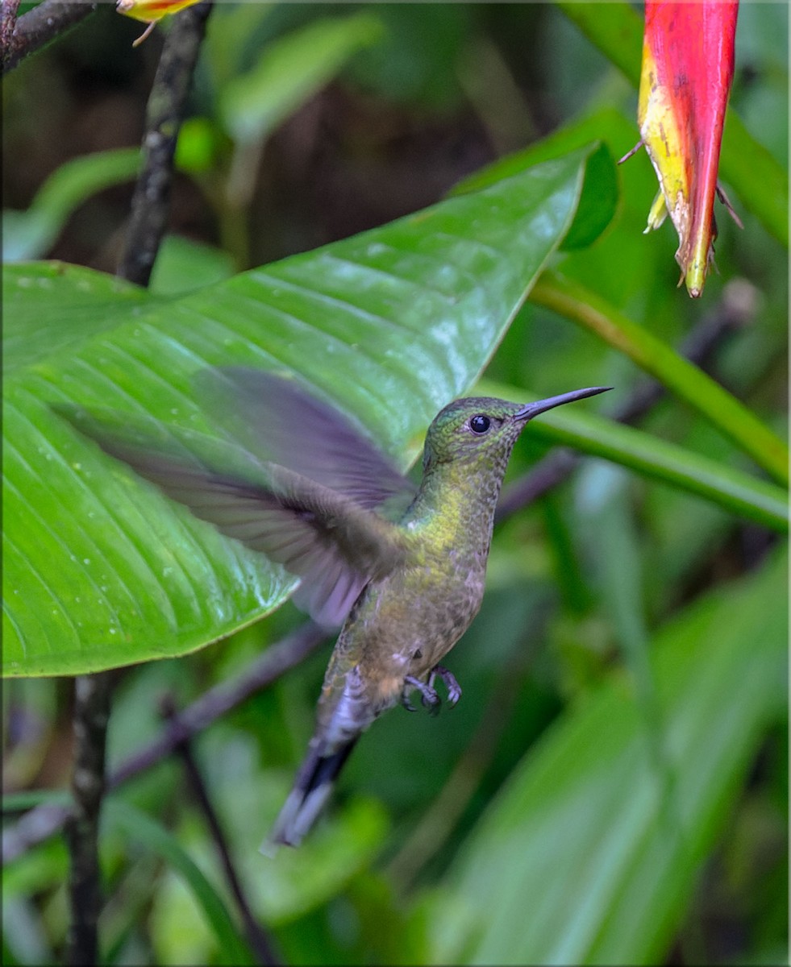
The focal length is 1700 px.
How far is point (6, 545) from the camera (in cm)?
35.7
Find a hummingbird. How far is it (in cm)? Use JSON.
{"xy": [351, 541], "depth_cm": 33.8}
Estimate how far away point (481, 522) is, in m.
0.332
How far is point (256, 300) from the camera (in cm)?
38.8
